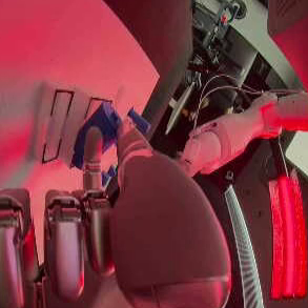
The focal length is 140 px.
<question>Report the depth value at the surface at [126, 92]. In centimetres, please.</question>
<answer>Roughly 21.7 cm</answer>
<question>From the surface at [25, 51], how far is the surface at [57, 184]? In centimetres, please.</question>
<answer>Roughly 14.2 cm</answer>
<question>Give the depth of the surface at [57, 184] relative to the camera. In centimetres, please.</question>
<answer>Roughly 15.5 cm</answer>
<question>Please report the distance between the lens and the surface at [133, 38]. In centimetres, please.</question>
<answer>Roughly 16.2 cm</answer>
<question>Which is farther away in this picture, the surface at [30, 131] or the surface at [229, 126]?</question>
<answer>The surface at [229, 126]</answer>
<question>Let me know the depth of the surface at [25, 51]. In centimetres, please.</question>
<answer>Roughly 5.5 cm</answer>
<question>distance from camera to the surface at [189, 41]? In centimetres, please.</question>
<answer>Roughly 44.9 cm</answer>
